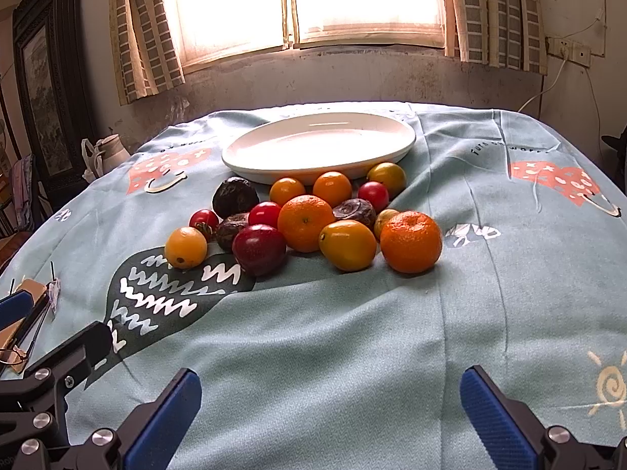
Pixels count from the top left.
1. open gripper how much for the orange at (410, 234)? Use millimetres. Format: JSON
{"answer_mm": 45}
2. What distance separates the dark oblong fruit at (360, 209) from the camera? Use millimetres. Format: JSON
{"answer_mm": 260}
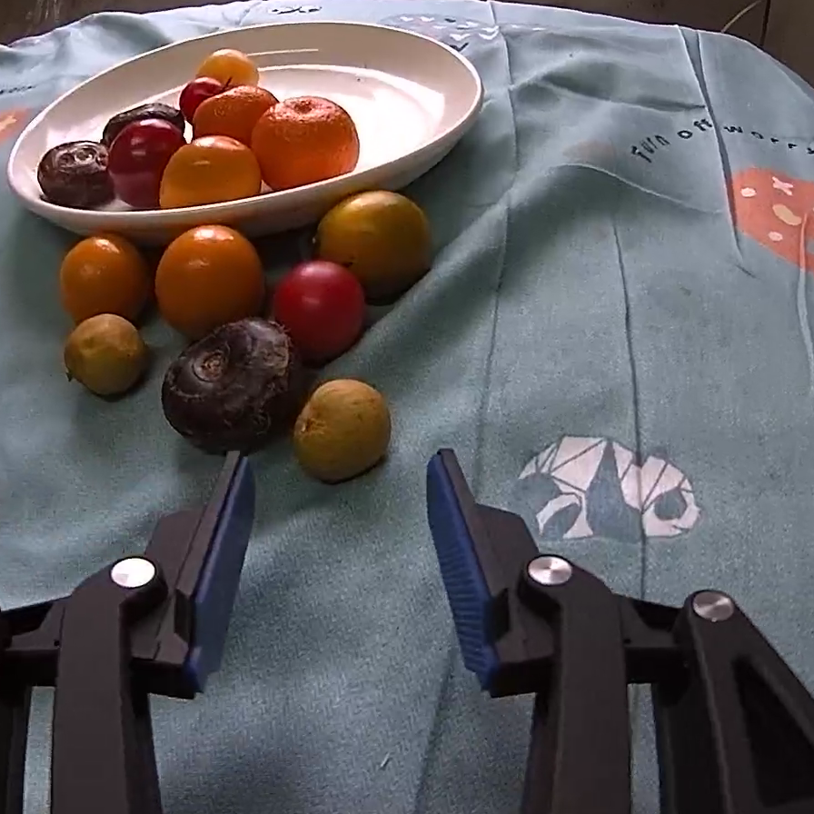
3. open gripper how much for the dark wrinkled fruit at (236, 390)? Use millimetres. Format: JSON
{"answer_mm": 42}
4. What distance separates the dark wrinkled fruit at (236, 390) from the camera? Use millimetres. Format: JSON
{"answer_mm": 150}
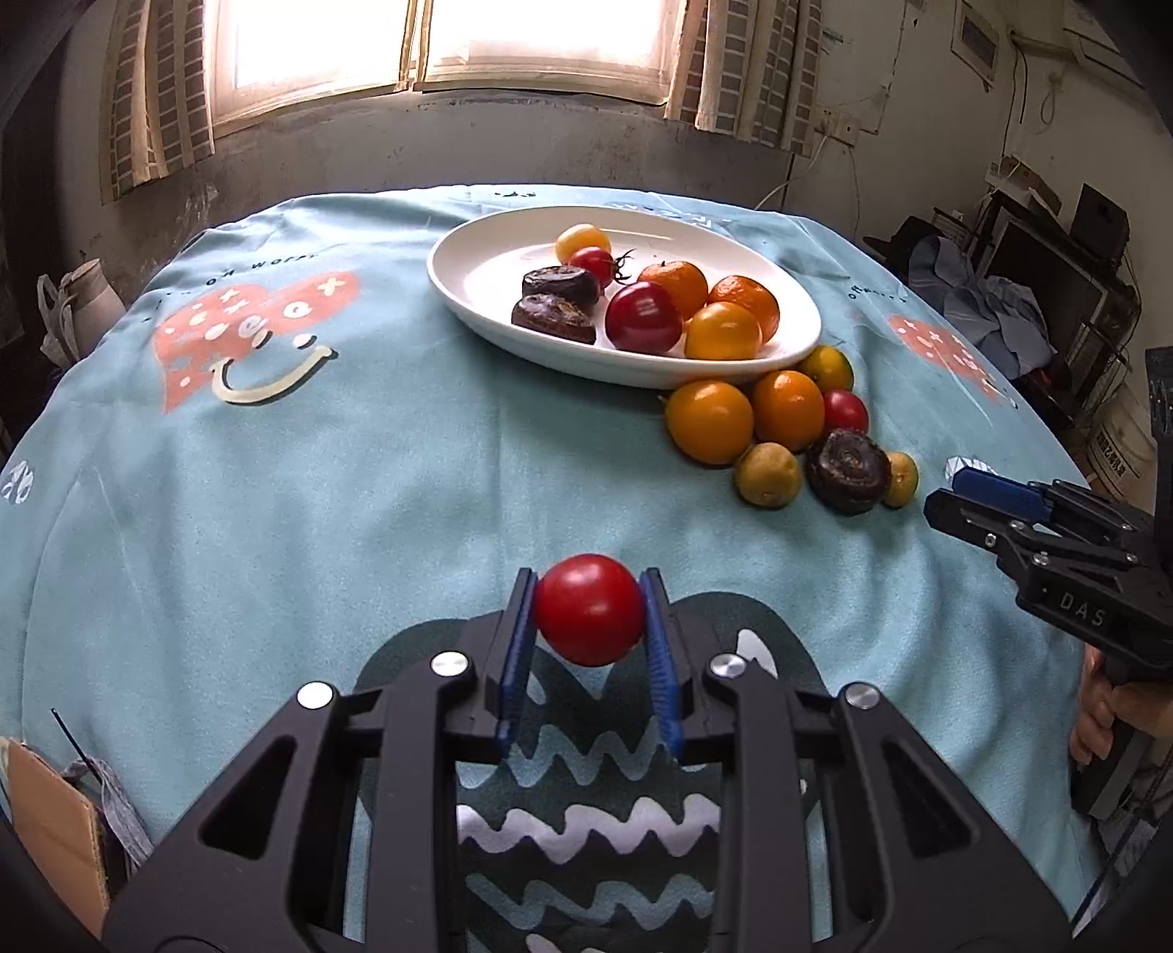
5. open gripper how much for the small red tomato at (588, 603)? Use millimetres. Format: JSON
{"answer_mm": 26}
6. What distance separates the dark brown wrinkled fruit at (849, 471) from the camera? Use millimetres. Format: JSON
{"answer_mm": 180}
